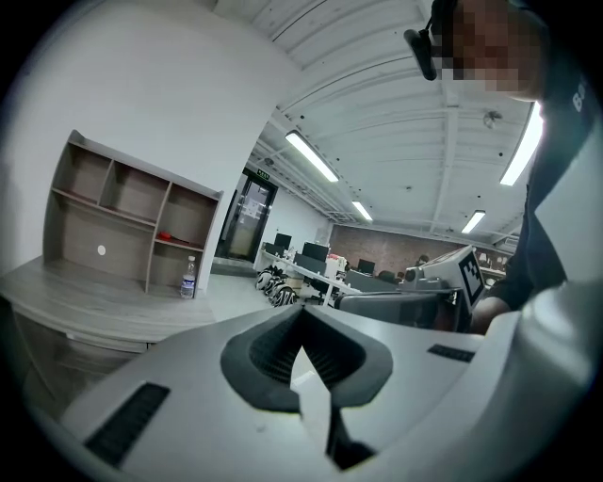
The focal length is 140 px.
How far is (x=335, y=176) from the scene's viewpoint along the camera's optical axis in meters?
2.180

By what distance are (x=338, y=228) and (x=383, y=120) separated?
4282mm

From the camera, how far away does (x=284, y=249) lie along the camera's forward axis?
330.3 centimetres

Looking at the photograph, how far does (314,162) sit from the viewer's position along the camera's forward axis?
194.8 centimetres

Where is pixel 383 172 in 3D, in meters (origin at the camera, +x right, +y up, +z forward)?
(1.491, 1.199, 2.233)

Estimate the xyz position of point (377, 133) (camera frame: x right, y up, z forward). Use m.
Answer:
(0.996, 1.395, 1.486)

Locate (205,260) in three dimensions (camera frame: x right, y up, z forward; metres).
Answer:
(-0.578, -0.131, 0.755)

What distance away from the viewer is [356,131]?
159.0 centimetres

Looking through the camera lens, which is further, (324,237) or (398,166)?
(324,237)

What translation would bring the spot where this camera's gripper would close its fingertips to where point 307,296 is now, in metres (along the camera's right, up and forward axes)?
(0.136, -1.379, 3.260)

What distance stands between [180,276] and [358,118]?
232.1 cm

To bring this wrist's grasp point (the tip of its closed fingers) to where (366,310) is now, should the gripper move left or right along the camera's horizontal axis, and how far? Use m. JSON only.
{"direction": "right", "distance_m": 0.053}

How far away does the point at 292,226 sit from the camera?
14.650ft

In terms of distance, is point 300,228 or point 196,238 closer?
point 196,238

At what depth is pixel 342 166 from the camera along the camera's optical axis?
8.202 feet

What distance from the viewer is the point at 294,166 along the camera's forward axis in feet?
8.977

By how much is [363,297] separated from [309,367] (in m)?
1.673

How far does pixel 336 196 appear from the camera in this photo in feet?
12.506

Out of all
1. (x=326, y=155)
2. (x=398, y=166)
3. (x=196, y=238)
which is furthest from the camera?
(x=326, y=155)

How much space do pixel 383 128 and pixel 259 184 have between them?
3.090 metres

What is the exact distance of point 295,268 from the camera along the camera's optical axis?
2841 mm

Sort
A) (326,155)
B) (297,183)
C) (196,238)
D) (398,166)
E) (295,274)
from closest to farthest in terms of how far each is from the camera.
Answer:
(196,238), (398,166), (326,155), (295,274), (297,183)

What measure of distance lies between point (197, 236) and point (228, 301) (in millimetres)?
1756

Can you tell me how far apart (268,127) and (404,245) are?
481.8cm

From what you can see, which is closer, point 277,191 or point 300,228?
point 277,191

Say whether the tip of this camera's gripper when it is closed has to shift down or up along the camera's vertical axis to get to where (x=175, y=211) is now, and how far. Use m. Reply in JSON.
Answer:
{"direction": "up", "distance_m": 0.196}

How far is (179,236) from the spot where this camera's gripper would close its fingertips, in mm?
844
